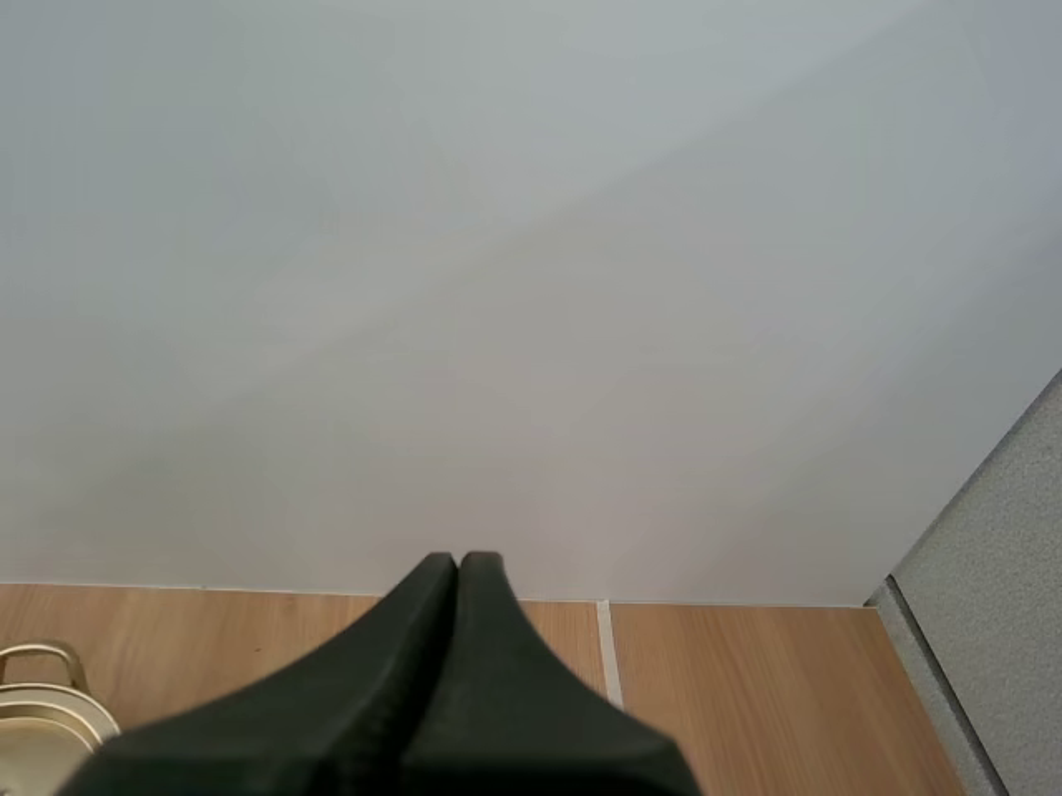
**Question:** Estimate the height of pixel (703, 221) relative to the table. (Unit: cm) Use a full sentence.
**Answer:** Relative to the table, the height of pixel (703, 221) is 37.3 centimeters.

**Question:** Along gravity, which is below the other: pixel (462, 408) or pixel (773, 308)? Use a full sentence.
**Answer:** Of pixel (462, 408) and pixel (773, 308), pixel (462, 408) is lower.

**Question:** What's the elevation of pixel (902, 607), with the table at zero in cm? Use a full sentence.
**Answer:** Measured up from the table, pixel (902, 607) is at 3.3 centimeters.

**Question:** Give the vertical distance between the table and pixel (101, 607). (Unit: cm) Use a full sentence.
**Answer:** Pixel (101, 607) is 0.0 centimeters above the table.

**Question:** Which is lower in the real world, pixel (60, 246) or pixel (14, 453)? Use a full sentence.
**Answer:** Of pixel (60, 246) and pixel (14, 453), pixel (14, 453) is lower.

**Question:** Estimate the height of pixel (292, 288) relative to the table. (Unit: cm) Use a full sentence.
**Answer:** Pixel (292, 288) is 31.4 centimeters above the table.

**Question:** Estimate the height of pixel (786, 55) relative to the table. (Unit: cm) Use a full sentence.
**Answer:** Measured up from the table, pixel (786, 55) is at 45.6 centimeters.

